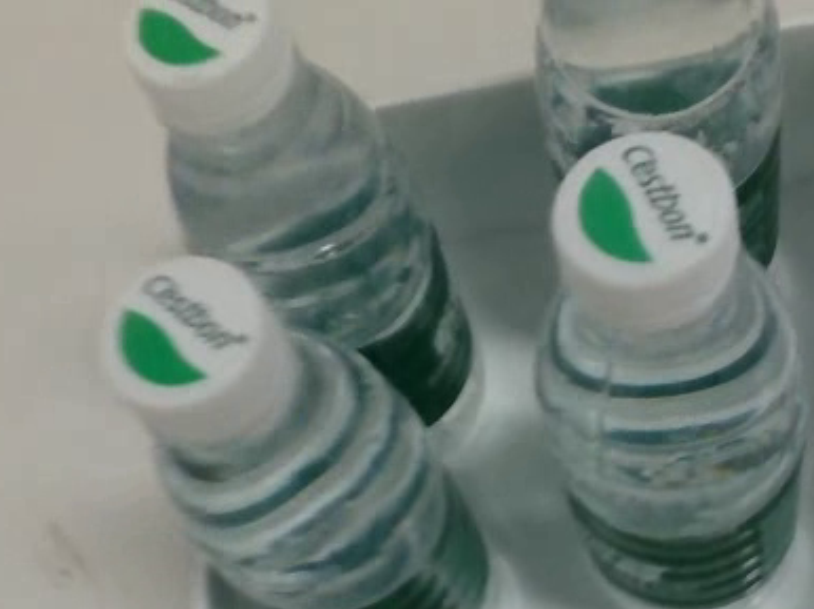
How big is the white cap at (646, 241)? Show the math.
Actual size ≈ 3.5 cm
Opposite edges: (646, 133), (646, 329)
Size in the image = 329 - 133 = 196 px
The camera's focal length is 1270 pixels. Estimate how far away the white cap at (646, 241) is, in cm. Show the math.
Distance = focal length × actual size / size in the image = 1270 × 3.5 / 196 = 22.7 cm
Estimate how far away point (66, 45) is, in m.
0.52
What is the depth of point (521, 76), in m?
0.37
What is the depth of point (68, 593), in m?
0.44
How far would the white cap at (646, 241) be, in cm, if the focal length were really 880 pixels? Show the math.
Distance = focal length × actual size / size in the image = 880 × 3.5 / 196 = 15.7 cm
